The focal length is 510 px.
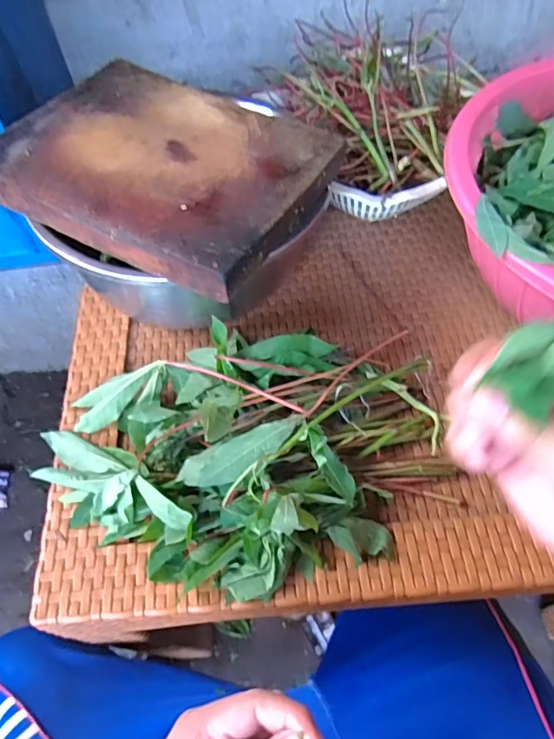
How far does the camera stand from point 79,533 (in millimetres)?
450

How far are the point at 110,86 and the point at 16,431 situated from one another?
105.2cm

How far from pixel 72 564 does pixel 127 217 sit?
0.30 meters

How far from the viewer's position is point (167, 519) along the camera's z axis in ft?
1.38

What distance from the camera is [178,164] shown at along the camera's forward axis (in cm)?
49.6

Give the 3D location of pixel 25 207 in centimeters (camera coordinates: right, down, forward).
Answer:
(-23.3, -15.0, 47.5)

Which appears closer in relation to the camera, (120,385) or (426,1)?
(120,385)

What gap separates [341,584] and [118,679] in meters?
0.27

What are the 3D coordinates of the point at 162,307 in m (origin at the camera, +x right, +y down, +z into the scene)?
(-0.125, -0.067, 0.557)

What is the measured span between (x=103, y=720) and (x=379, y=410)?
1.311 feet

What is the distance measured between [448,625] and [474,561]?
0.16 meters

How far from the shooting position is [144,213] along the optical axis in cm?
44.9

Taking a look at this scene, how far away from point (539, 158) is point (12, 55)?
59.7 cm

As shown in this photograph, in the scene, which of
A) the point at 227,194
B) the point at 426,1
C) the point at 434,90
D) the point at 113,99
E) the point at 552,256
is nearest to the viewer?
the point at 552,256

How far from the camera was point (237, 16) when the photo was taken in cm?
78.5

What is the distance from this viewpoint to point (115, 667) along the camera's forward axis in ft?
1.70

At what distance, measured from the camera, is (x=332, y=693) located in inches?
19.65

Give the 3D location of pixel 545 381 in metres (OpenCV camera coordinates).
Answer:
(0.130, 0.006, 0.250)

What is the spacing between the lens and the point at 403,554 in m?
0.43

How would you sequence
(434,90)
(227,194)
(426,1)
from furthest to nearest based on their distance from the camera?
(426,1)
(434,90)
(227,194)

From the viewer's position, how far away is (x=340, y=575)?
0.43 m

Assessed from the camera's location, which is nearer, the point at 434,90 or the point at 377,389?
the point at 377,389

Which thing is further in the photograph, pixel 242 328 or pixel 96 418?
pixel 242 328
